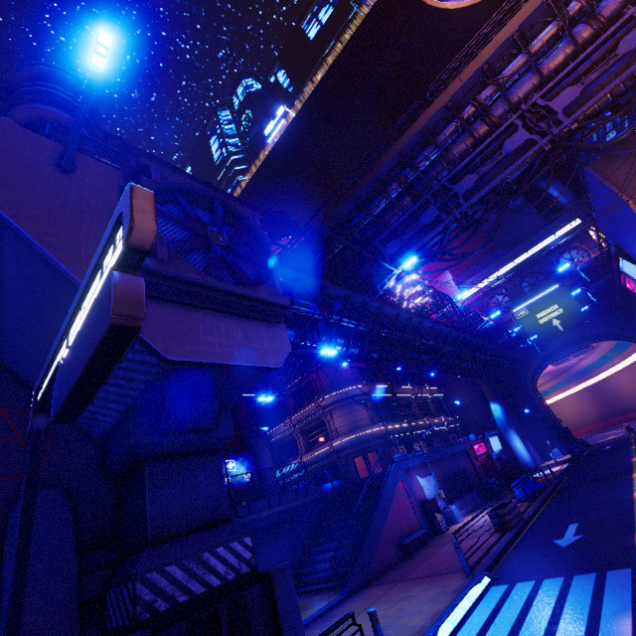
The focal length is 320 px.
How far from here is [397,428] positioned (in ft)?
112

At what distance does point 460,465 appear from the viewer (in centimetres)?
2861

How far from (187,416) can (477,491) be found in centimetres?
2746

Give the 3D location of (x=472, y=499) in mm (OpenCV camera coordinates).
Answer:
(12414, 14570, 25547)

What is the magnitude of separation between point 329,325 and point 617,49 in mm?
16970

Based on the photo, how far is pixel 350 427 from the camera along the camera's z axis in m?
32.7

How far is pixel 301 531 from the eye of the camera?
21500mm

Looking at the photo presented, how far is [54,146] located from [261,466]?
2751cm

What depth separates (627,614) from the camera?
21.8 feet

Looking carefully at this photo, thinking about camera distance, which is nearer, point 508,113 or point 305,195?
point 508,113

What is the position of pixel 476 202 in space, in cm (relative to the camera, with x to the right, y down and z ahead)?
(837, -612, 1680)

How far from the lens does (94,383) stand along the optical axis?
12.6ft

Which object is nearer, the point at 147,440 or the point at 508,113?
the point at 147,440

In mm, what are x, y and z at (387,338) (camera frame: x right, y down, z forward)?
(4357, 1285, 20062)

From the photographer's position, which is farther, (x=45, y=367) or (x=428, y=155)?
(x=428, y=155)

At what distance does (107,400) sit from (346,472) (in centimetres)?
2784

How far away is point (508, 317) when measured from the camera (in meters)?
45.8

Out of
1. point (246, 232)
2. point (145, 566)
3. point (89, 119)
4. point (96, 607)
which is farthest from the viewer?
point (89, 119)

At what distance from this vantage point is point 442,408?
47969 mm

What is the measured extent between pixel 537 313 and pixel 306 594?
4292cm

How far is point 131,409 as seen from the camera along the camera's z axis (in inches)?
328

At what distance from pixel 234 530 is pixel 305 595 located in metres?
12.5

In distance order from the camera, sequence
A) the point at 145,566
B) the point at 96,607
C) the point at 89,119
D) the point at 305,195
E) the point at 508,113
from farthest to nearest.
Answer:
the point at 305,195, the point at 508,113, the point at 89,119, the point at 96,607, the point at 145,566
